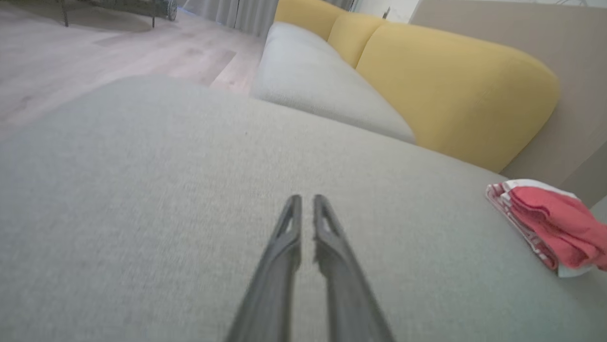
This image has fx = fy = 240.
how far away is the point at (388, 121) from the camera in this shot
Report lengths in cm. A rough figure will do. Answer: 76
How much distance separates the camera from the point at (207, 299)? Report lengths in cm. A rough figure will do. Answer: 17
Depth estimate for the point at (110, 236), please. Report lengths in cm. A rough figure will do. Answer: 17
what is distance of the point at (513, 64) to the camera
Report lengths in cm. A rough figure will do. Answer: 62
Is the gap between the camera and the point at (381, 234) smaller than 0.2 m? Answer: no
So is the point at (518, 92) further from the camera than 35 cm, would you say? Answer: yes
